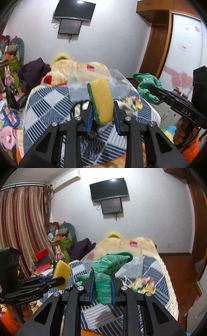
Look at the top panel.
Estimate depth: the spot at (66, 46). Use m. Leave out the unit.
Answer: 1.272
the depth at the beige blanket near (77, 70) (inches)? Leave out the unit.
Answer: 15.0
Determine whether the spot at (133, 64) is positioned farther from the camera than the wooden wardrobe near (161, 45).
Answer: Yes
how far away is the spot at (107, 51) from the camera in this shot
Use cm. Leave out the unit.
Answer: 166.9
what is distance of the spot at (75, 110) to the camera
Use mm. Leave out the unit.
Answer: 234
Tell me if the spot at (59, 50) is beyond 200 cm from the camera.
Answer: No
